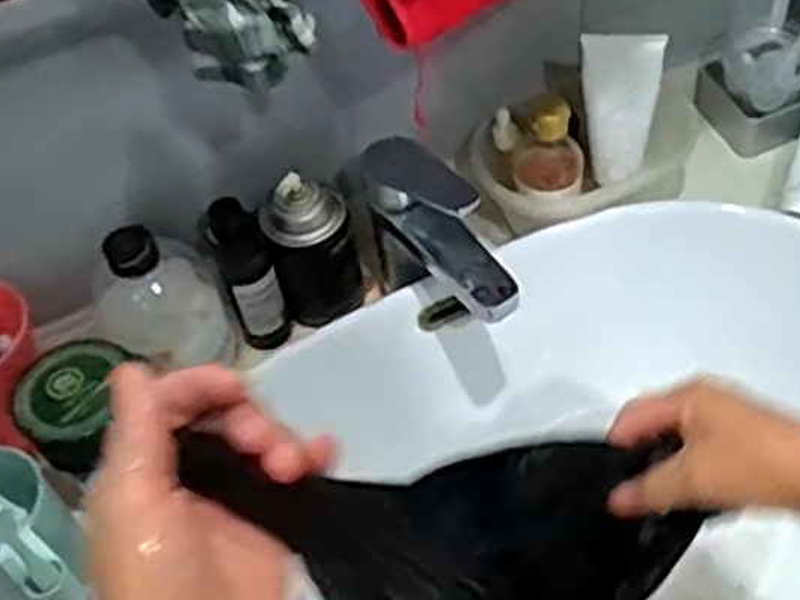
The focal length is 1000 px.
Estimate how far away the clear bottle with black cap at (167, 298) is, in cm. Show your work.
Opposite edges: (95, 298), (225, 299)
Physical span ≈ 8.9 cm
Span in pixels = sqrt((225 - 95)^2 + (299 - 298)^2) = 130 px
Depth = focal length * physical span / span in pixels = 1000 * 8.9 / 130 = 68.5 cm
